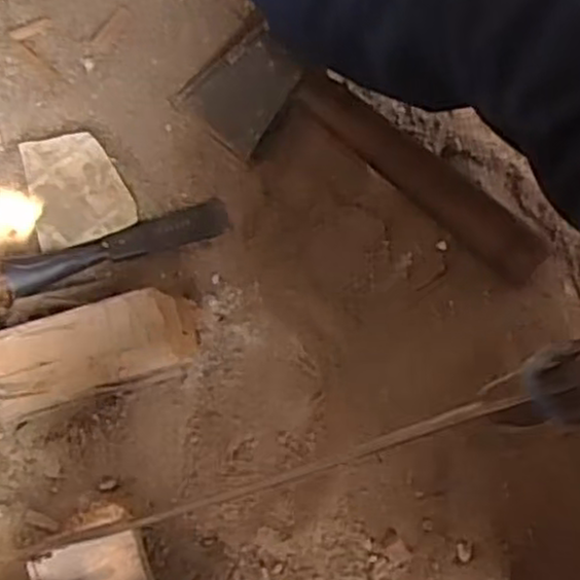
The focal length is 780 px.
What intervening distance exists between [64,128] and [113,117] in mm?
37

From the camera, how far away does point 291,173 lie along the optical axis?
567 millimetres

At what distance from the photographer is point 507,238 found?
0.532 meters

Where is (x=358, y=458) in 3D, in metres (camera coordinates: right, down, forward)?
(0.044, 0.109, 0.503)

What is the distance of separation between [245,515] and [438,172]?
27.1cm

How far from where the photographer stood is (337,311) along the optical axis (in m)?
0.535

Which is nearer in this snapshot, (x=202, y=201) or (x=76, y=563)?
(x=76, y=563)

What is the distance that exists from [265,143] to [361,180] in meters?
0.074

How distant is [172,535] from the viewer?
0.501m

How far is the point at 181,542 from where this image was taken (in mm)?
499

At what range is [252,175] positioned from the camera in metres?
0.567

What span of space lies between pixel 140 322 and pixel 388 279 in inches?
6.82

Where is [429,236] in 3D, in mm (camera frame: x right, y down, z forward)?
(97, -38, 550)

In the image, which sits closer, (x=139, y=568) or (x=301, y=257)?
(x=139, y=568)

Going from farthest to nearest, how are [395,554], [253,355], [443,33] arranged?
[253,355], [395,554], [443,33]

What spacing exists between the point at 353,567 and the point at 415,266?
0.204 metres

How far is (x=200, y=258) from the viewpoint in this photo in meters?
0.554

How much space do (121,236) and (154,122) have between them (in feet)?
0.306

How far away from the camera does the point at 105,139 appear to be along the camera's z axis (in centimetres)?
57.4

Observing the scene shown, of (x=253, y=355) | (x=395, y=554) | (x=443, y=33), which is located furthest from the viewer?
(x=253, y=355)

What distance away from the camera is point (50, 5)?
0.595m

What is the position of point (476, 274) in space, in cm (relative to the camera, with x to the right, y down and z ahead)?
(12.6, -1.1, 53.2)

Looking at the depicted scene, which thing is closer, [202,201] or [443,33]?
[443,33]
